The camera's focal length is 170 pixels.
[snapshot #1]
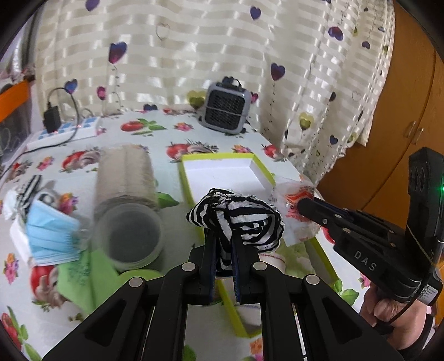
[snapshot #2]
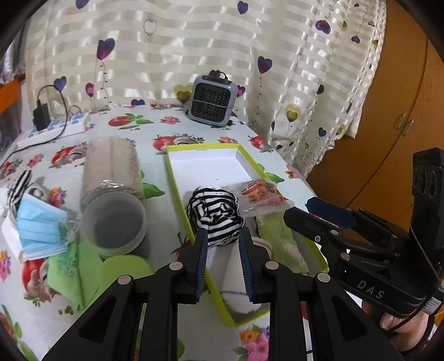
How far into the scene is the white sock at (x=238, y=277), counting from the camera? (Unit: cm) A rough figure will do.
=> 15
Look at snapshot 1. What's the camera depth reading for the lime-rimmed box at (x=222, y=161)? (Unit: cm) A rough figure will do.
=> 32
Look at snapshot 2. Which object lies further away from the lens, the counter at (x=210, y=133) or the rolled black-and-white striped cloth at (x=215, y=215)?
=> counter
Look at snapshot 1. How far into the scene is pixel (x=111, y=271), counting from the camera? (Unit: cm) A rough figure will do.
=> 15
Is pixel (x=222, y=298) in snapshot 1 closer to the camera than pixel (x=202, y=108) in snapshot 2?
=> yes
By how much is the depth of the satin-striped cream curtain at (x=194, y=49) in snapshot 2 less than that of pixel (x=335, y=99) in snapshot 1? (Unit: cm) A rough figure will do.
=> 22
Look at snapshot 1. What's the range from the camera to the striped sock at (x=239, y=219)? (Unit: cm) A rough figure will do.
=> 11
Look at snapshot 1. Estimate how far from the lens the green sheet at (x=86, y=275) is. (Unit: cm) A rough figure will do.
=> 13
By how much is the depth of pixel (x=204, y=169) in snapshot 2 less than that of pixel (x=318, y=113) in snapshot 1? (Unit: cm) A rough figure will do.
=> 28
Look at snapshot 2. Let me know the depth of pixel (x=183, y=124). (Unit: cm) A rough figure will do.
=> 43
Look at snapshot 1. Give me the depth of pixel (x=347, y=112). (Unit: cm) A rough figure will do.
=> 58
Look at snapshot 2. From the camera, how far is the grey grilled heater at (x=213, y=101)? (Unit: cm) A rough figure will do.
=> 40
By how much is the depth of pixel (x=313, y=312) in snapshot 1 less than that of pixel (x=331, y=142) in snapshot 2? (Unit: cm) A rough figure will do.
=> 71
